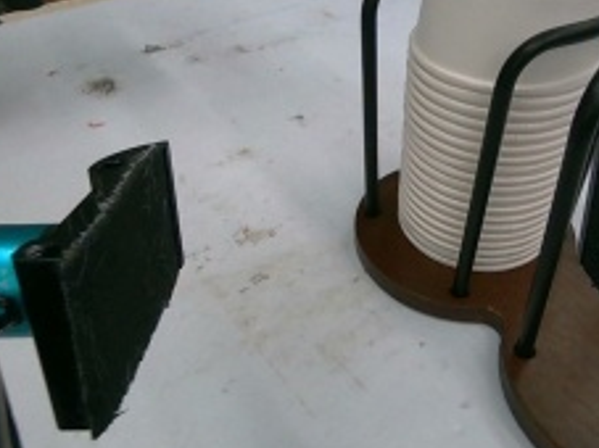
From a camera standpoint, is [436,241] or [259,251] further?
[259,251]

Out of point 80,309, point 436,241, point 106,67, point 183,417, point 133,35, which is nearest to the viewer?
point 80,309

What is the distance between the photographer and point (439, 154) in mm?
227

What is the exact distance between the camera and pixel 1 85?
0.442 metres

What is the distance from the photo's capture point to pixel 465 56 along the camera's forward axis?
197mm

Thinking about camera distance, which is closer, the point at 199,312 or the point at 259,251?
the point at 199,312

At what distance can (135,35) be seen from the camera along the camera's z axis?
19.55 inches

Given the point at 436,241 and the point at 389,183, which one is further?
the point at 389,183

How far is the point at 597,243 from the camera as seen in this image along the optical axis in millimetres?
106

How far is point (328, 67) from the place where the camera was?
0.437m

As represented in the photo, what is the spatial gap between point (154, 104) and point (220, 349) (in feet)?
0.726

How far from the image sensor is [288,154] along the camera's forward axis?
13.92 inches

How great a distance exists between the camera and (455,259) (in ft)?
0.839

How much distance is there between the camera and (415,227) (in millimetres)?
262

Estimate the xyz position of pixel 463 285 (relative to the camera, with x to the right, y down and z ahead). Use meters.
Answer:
(0.070, 0.027, 0.243)

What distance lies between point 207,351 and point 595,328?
162 mm

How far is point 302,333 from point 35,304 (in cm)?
18.6

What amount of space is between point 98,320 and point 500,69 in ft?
0.493

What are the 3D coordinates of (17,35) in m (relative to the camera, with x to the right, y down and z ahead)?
(-0.246, -0.166, 0.511)

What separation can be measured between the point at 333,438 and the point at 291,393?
0.025 meters

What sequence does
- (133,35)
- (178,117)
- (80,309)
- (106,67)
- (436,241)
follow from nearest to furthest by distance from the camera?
1. (80,309)
2. (436,241)
3. (178,117)
4. (106,67)
5. (133,35)

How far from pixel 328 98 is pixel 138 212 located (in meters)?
0.323

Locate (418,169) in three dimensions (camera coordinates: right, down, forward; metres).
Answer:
(0.051, -0.023, 0.243)
